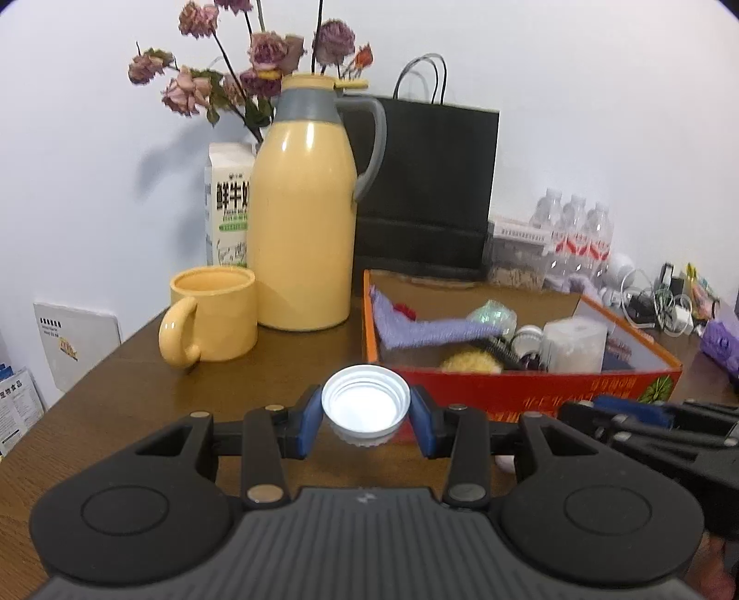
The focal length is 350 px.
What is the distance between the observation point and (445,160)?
48.5cm

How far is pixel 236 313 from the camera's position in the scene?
0.326 metres

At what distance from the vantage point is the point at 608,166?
559 mm

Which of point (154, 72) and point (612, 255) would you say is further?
point (612, 255)

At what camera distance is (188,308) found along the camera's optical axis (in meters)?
0.285

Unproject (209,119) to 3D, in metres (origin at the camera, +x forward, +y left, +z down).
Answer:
(0.408, 0.228, -0.275)

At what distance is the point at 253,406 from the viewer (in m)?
0.273

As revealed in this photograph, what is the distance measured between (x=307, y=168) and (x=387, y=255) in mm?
224

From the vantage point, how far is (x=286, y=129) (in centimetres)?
34.8

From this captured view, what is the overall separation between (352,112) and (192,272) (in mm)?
334

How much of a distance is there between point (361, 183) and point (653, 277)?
77.6 centimetres

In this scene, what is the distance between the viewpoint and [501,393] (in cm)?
22.7

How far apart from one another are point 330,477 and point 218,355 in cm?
18.3

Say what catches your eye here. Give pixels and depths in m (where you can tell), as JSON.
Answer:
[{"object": "white screw cap", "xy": [366, 409], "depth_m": 0.137}, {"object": "purple cloth", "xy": [430, 333], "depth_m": 0.260}, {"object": "yellow mug", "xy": [213, 319], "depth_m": 0.311}, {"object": "red cardboard box", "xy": [508, 390], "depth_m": 0.226}, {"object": "black paper bag", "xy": [425, 185], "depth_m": 0.502}, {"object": "clear tub", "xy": [575, 346]}]

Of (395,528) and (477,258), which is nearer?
(395,528)

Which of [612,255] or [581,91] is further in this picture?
[612,255]

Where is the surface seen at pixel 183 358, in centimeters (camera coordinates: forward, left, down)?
(28.2, 16.8, 4.6)

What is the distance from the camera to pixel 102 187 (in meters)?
0.603
